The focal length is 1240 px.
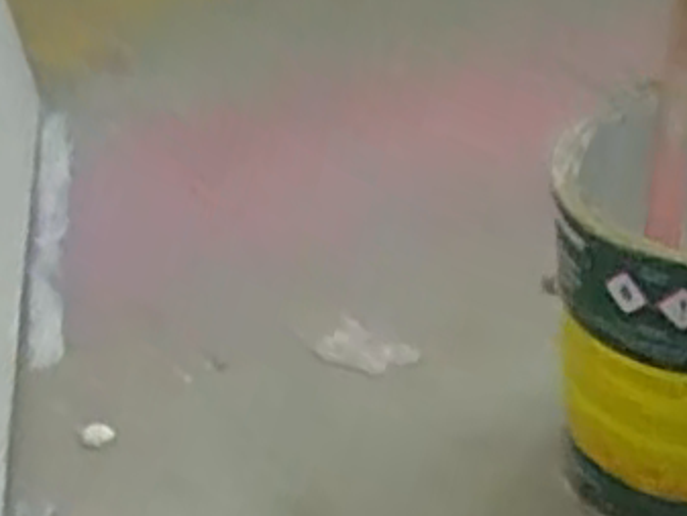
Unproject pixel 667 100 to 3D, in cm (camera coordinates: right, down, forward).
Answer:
(16.7, -8.2, 63.8)

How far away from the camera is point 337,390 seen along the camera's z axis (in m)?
0.803

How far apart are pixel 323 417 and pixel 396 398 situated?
49mm

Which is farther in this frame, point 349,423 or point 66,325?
point 66,325

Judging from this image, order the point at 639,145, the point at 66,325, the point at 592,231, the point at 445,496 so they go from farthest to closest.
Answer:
the point at 66,325, the point at 445,496, the point at 639,145, the point at 592,231

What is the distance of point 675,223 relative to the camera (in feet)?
2.187

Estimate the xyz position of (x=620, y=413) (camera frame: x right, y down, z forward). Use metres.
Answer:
(0.139, 0.078, 0.615)

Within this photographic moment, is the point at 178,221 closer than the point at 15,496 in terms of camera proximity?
No

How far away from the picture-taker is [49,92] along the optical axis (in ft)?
3.719

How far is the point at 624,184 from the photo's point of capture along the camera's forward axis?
0.651m

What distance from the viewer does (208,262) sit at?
91.3cm

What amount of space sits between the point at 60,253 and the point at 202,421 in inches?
9.02

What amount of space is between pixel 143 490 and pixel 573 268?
1.039ft

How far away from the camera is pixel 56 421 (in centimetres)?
80.7

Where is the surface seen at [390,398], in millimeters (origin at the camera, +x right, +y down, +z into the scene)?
(29, 89, 792)

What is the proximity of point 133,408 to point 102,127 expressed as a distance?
343 millimetres

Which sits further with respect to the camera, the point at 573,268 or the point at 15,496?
the point at 15,496

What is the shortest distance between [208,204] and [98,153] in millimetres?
135

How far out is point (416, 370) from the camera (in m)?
0.819

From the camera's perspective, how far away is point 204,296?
891mm

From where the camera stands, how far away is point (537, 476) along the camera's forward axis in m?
0.713

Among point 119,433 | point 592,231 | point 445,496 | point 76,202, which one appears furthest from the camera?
point 76,202

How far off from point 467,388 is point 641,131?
0.786 ft
